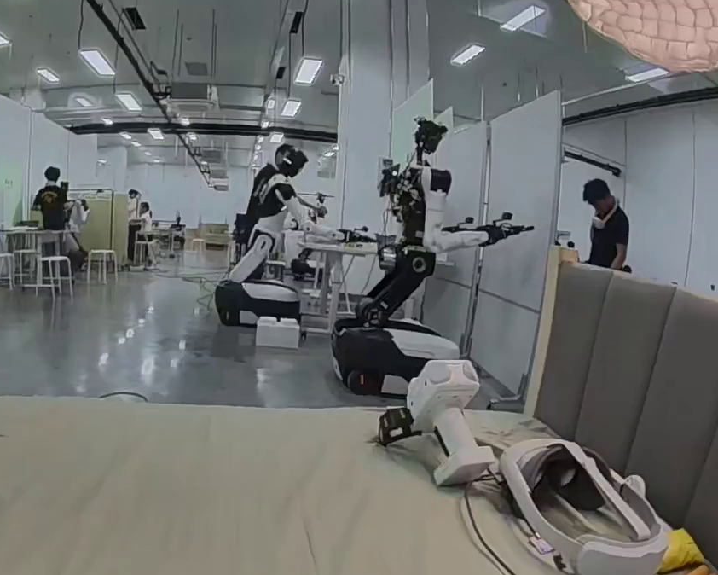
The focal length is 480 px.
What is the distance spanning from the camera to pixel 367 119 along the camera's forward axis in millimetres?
5891

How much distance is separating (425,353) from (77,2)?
639.6 centimetres

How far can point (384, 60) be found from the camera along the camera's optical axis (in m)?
5.84

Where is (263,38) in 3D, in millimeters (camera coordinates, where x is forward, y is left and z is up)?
(6865, 1163, 3836)

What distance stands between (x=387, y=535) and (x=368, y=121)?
583.4 cm

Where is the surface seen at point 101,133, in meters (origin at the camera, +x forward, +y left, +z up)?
(6.102, 3.463, 2.372)

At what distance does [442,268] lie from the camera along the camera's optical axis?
4.15 m

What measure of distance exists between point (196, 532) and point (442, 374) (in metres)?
0.45

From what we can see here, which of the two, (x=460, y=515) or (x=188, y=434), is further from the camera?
(x=188, y=434)

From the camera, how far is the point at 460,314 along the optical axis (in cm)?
376.2

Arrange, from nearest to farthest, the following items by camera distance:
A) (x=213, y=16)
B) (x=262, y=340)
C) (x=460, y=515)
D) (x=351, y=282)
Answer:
1. (x=460, y=515)
2. (x=262, y=340)
3. (x=351, y=282)
4. (x=213, y=16)

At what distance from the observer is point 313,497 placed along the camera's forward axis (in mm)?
603

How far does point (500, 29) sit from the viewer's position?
672.2 centimetres

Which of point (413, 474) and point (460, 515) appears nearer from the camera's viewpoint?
point (460, 515)

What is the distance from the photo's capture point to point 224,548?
1.496 ft

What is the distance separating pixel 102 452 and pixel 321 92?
7156mm

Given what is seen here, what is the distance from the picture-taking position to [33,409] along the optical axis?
70.6 cm

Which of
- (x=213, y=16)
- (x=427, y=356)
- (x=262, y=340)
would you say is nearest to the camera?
(x=427, y=356)

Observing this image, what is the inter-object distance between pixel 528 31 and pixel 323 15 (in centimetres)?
310.5

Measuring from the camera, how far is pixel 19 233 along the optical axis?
5117mm

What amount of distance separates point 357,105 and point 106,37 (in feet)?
12.36

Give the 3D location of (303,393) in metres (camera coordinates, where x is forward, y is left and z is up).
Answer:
(2.480, 0.278, -0.549)
